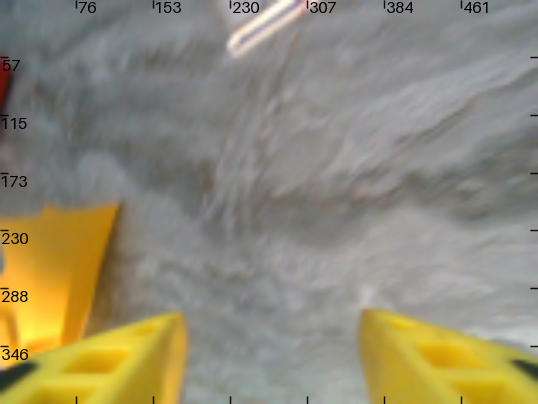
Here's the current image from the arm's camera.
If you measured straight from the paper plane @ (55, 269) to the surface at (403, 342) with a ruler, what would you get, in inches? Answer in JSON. {"answer_in": 10.6}
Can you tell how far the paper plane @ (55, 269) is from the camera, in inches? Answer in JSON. {"answer_in": 10.0}
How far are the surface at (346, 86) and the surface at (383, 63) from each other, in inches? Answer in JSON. {"answer_in": 1.2}
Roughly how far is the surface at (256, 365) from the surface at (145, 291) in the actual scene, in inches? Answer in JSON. {"answer_in": 4.3}
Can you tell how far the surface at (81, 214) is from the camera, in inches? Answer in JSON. {"answer_in": 10.8}
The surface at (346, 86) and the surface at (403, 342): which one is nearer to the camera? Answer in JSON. {"answer": "surface at (403, 342)"}
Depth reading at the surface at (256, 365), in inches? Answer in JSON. {"answer_in": 8.3}
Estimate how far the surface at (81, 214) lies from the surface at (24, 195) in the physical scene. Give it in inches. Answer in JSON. {"answer_in": 5.1}
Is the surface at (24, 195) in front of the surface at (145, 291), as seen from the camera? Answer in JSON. {"answer": false}
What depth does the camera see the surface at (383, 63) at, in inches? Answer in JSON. {"answer_in": 9.3}
